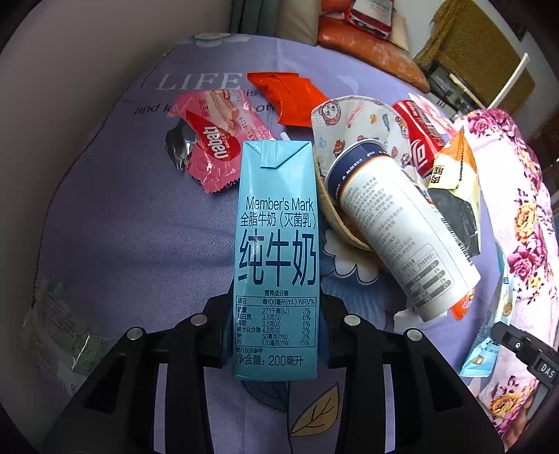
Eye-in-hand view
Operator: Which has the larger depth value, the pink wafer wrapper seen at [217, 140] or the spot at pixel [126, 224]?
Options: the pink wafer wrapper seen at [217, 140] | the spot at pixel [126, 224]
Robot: the pink wafer wrapper seen at [217, 140]
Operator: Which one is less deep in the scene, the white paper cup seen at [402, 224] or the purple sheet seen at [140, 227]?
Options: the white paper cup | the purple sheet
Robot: the white paper cup
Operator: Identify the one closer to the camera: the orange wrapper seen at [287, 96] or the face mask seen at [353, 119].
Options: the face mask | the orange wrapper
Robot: the face mask
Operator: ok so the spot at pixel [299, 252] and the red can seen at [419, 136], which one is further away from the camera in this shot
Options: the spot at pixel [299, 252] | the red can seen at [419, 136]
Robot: the red can seen at [419, 136]
